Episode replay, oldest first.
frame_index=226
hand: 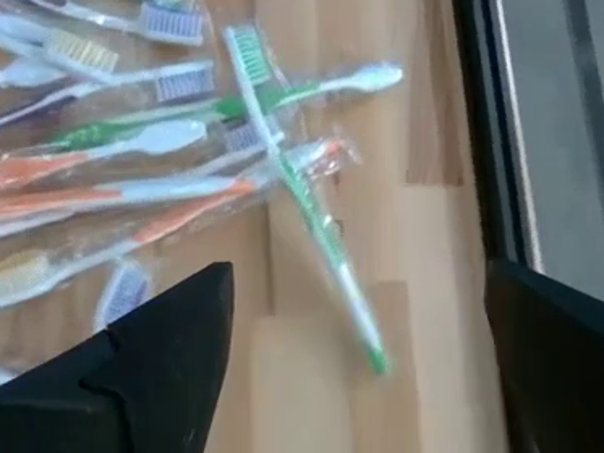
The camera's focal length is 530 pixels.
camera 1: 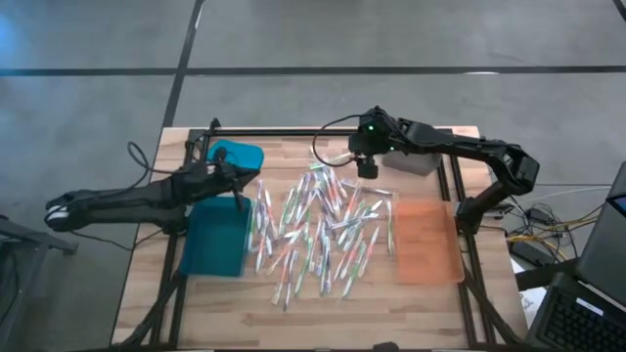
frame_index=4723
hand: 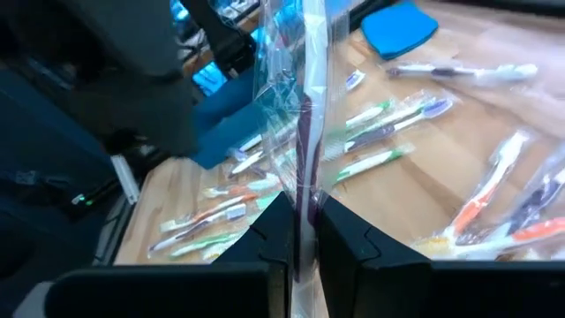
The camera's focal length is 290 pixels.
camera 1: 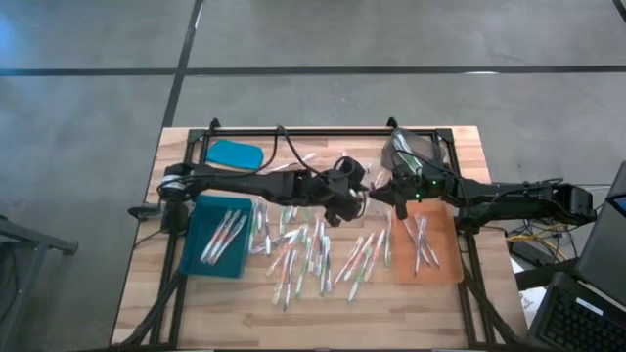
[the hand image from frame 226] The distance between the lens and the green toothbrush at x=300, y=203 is 26 cm.
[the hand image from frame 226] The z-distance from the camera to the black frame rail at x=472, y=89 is 32 cm.
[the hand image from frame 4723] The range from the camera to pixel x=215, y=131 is 50 cm.
